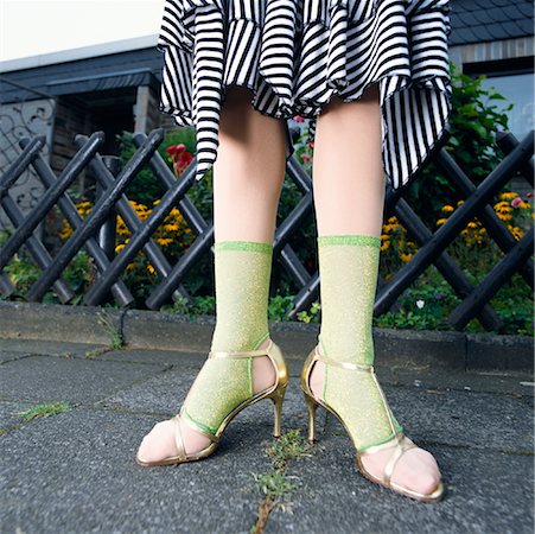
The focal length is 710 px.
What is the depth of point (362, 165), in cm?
89.9
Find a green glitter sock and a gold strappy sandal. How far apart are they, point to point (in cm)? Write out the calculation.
Green glitter sock: at (351, 334), depth ~ 89.2 cm
Gold strappy sandal: at (371, 450), depth ~ 84.2 cm
Difference across the image ~ 13.4 cm
Depth difference = 89.2 - 84.2 = 5.0 cm
Distance = sqrt(difference across the image**2 + depth difference**2) = sqrt(13.4**2 + 5.0**2) = 14.3 cm
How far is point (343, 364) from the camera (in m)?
0.895
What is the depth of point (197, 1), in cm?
88.9
